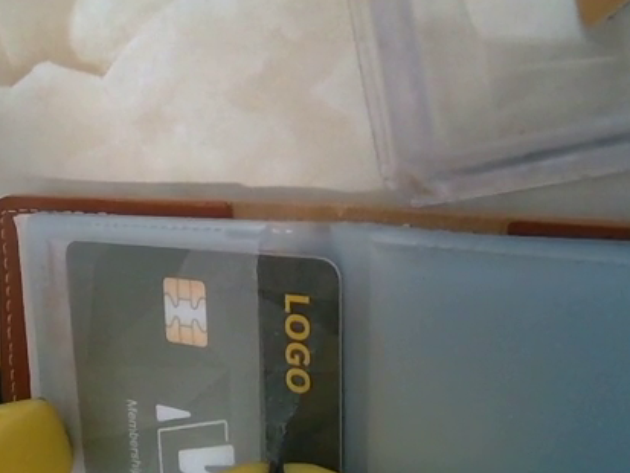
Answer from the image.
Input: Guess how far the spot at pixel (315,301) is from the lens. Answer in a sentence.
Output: The camera sees the spot at pixel (315,301) at a depth of 0.089 m.
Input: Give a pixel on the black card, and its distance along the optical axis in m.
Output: (200,368), 0.099 m
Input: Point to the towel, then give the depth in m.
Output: I don't see the towel anywhere in the frame.
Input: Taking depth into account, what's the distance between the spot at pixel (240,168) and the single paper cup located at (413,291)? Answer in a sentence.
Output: I don't see the single paper cup anywhere in the frame.
